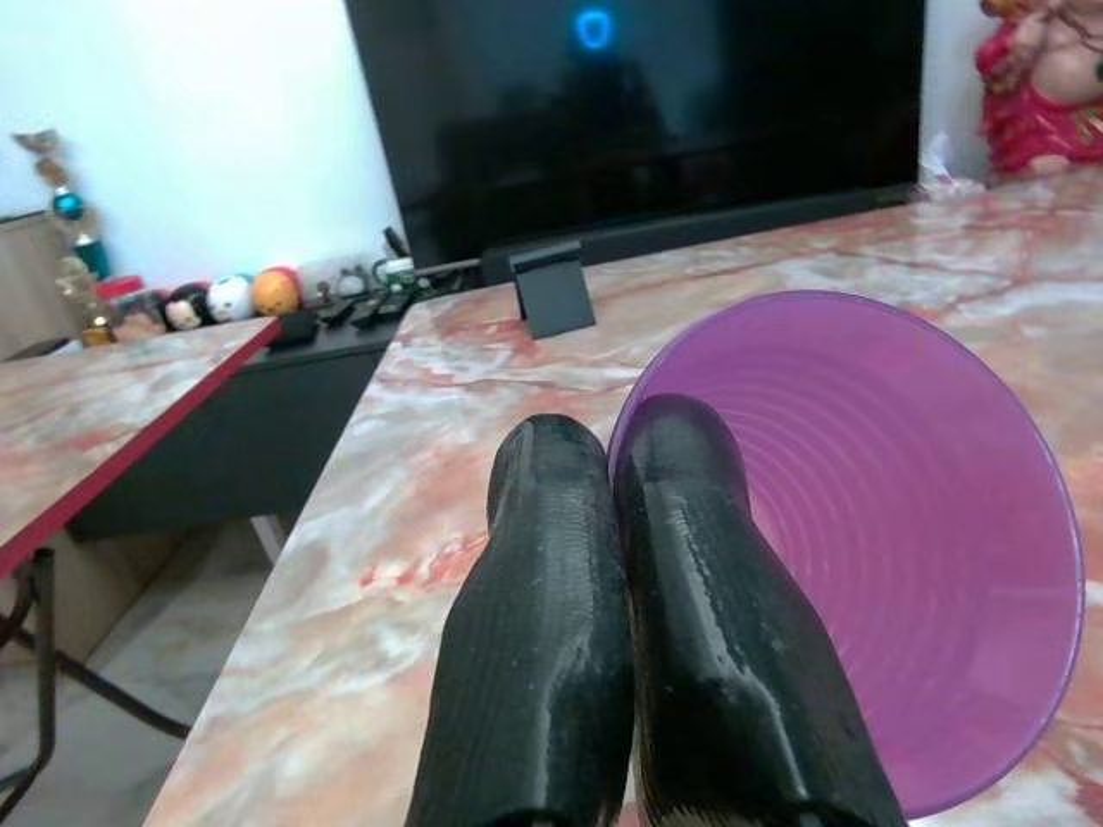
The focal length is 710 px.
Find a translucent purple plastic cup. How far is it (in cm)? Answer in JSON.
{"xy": [909, 498], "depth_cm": 12.7}
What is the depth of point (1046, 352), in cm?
45.4
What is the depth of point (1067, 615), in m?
0.102
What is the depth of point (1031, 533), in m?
0.109
